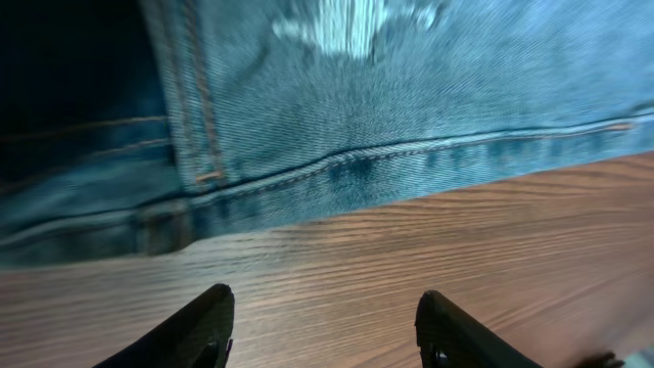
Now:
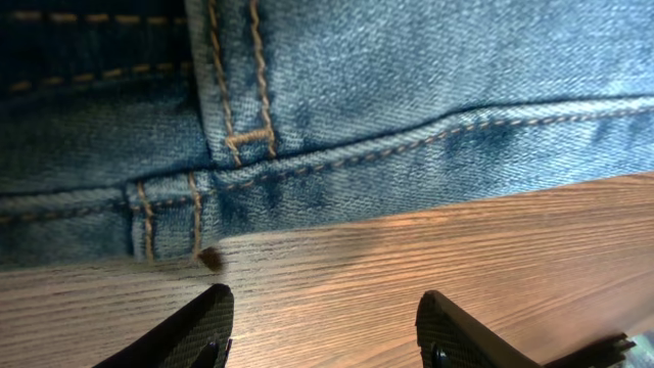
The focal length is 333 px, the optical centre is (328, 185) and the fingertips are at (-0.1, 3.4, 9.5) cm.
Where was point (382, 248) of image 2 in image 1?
[330, 261]
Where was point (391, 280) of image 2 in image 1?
[346, 290]
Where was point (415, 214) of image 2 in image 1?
[351, 231]
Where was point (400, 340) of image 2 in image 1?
[369, 353]
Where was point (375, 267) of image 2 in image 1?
[327, 278]
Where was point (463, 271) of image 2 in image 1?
[411, 282]
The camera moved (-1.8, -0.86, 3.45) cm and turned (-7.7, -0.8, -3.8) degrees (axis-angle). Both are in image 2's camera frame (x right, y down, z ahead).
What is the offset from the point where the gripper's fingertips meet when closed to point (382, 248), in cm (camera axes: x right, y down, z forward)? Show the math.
Match in image 1: (330, 261)
Lens distortion: small
Corrected for the turn = (330, 261) rotated by (7.7, 0.8, 3.8) degrees = (331, 215)
Shift in x = 331 − 382 = -51 px
Pixels from centre = 331 − 328 = 3 px
Depth = (focal length × move right − pixels from centre × move ahead) / shift = (333 × (-1.8) − 3 × 3.45) / (-51) = (-599.4 − 10.35) / (-51) = -609.75 / (-51) = 12.0 cm
Right of the camera = (x − centre x) × depth / focal length = (382 − 328) × 12.0 / 333 = 1.9 cm
Down from the camera = (y − centre y) × depth / focal length = (248 − 185) × 12.0 / 333 = 2.3 cm
From the fingertips = (right, down, depth) − fingertips = (1.9, 2.3, 12.0) − (-0.1, 3.4, 9.5) = (2.0, -1.1, 2.5) cm
If I closed now, would that point be between the fingertips? no
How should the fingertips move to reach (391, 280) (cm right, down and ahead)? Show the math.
Match in image 1: (346, 290)
Lens distortion: small
Corrected for the turn = (346, 290) rotated by (7.7, 0.8, 3.8) degrees = (345, 244)
Shift in x = 345 − 391 = -46 px
Pixels from centre = 345 − 328 = 17 px
Depth = (focal length × move right − pixels from centre × move ahead) / shift = (333 × (-1.8) − 17 × 3.45) / (-46) = (-599.4 − 58.65) / (-46) = -658.05 / (-46) = 14.3 cm
Right of the camera = (x − centre x) × depth / focal length = (391 − 328) × 14.3 / 333 = 2.7 cm
Down from the camera = (y − centre y) × depth / focal length = (280 − 185) × 14.3 / 333 = 4.1 cm
From the fingertips = (right, down, depth) − fingertips = (2.7, 4.1, 14.3) − (-0.1, 3.4, 9.5) = (2.8, 0.7, 4.8) cm
If I closed now, would that point be between the fingertips? no
